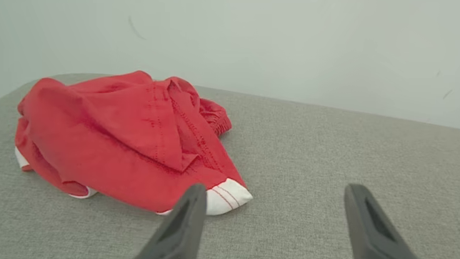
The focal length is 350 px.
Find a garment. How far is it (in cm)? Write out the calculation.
Location: (118, 134)
Endpoints: (15, 138), (221, 144)
Size in pixels = √((221 - 15)² + (144 - 138)²) = 206 px
Actual size ≈ 15.4 cm
Depth = focal length × actual size / size in pixels = 350 × 15.4 / 206 = 26.2 cm
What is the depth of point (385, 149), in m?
0.369
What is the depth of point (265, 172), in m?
0.301
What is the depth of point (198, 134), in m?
0.279
